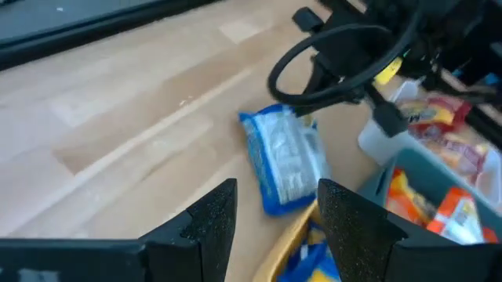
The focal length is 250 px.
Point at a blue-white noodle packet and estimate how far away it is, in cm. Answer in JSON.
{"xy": [285, 144], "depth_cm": 31.8}
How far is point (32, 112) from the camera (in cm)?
26.7
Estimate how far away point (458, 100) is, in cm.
35.2
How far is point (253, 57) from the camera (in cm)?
44.8
